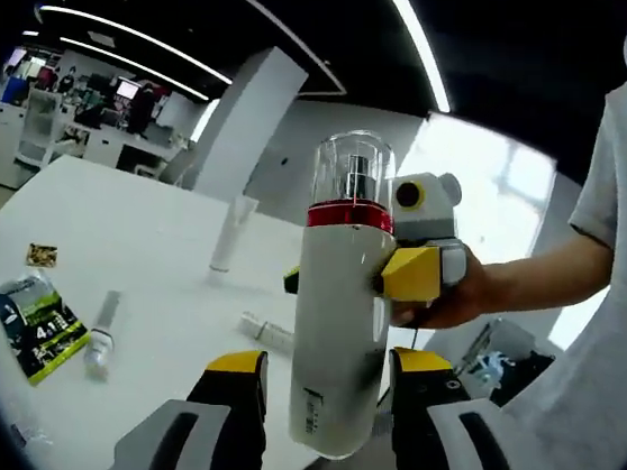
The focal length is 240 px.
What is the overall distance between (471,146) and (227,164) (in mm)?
2933

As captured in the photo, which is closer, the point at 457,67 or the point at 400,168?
the point at 457,67

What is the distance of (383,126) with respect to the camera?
284.2 cm

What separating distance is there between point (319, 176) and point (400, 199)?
11.1cm

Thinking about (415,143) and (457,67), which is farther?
(415,143)

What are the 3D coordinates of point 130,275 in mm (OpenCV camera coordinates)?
(-308, 63, 308)

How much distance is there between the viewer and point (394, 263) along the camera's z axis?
9.1 cm

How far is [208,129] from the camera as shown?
2707 mm

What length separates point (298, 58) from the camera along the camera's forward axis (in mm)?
2756

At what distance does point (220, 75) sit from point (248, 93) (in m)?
2.134

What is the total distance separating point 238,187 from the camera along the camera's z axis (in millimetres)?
3120

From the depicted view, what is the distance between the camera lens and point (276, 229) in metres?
1.255

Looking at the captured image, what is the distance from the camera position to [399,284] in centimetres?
8.6

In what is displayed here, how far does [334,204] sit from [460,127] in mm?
2970

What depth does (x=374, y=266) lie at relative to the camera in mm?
96

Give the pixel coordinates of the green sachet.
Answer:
[37, 328]

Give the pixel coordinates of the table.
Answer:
(147, 266)

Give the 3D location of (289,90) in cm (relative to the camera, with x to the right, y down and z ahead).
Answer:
(-36.9, -201.6, 287.5)

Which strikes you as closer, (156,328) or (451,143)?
(156,328)

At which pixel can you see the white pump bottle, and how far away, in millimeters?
(342, 311), 91 millimeters

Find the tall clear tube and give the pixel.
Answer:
(230, 235)

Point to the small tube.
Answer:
[101, 335]
